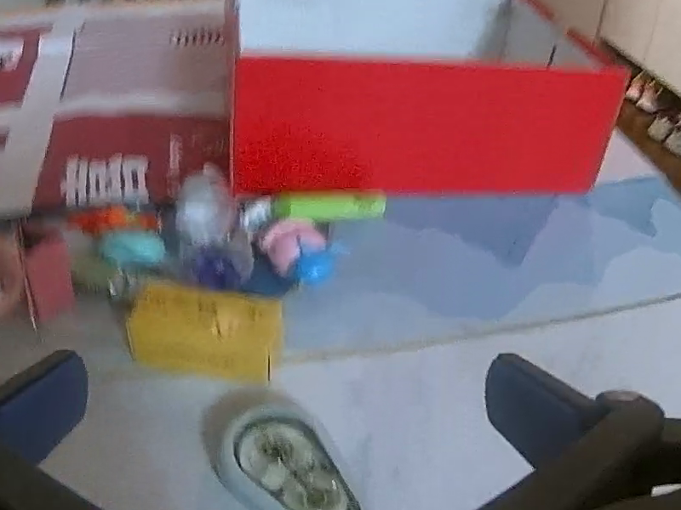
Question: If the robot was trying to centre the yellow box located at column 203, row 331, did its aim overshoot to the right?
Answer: yes

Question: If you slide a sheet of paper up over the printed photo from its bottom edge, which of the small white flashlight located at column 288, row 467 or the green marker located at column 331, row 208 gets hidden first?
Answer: the small white flashlight

